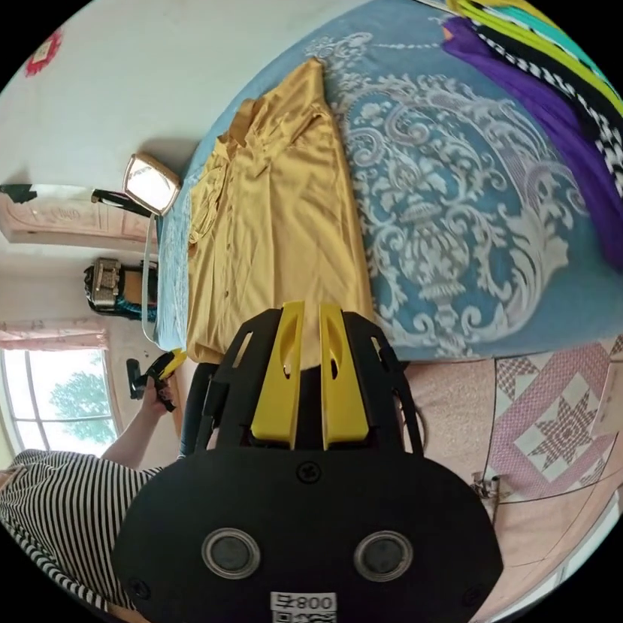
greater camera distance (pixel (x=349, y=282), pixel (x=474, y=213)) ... pixel (x=349, y=282)
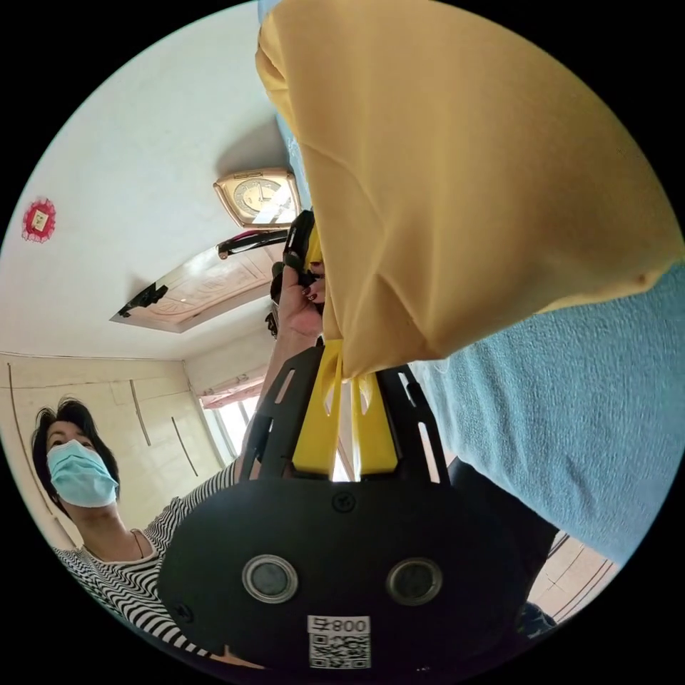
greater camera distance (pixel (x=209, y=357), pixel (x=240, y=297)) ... pixel (x=209, y=357)
